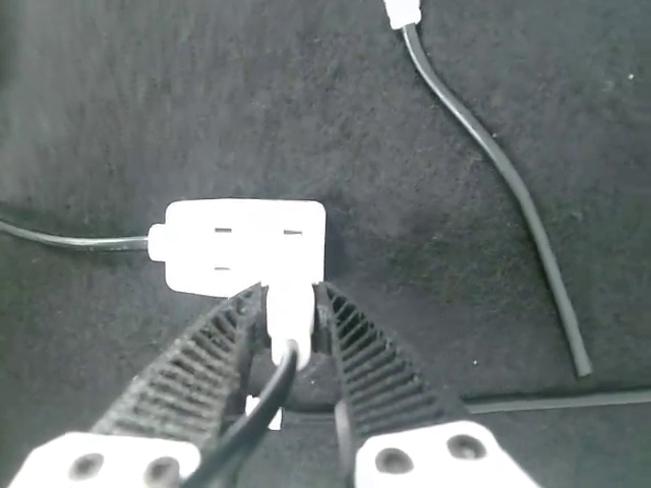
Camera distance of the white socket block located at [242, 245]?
5.4 in
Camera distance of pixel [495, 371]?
6.1 in
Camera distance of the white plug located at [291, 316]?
4.6 in
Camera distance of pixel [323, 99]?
5.9 in
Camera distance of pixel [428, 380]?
3.5 in
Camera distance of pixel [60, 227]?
6.5 in
